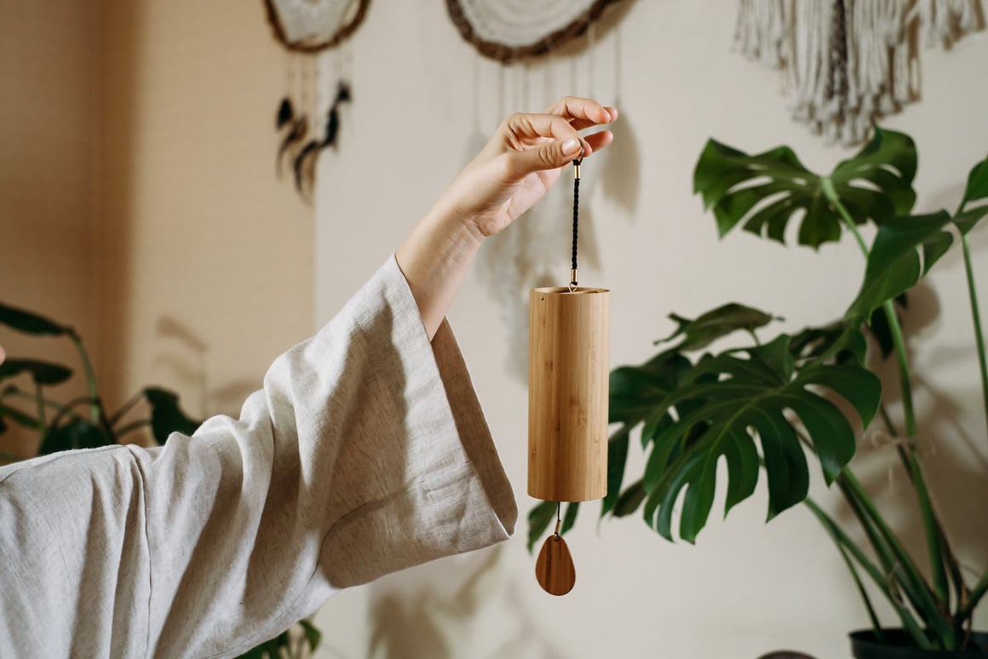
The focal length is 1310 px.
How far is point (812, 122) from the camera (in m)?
1.618
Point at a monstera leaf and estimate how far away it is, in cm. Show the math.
Location: (750, 417)
Edges: (646, 490), (864, 369)
Size in the image = √((864 − 646)² + (490 − 369)²) = 249 px
Actual size ≈ 22.5 cm
Distance from the camera = focal length × actual size / size in the image = 1310 × 22.5 / 249 = 118.4 cm
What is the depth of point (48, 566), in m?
0.993
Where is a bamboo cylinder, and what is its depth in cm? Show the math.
Location: (568, 393)
Edges: (566, 500), (568, 289)
Size in the image = √((568 − 566)² + (500 − 289)²) = 211 px
Actual size ≈ 16.2 cm
Distance from the camera = focal length × actual size / size in the image = 1310 × 16.2 / 211 = 100.6 cm
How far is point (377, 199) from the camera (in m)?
2.073
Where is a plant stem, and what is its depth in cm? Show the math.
Location: (910, 423)
Edges: (824, 177), (949, 607)
Size in the image = √((949 − 824)² + (607 − 177)²) = 448 px
Actual size ≈ 48.0 cm
Distance from the camera = focal length × actual size / size in the image = 1310 × 48.0 / 448 = 140.4 cm
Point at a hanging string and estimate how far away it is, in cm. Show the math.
Location: (575, 215)
Edges: (571, 290), (581, 142)
Size in the image = √((581 − 571)² + (290 − 142)²) = 148 px
Actual size ≈ 11.8 cm
Distance from the camera = focal length × actual size / size in the image = 1310 × 11.8 / 148 = 104.4 cm
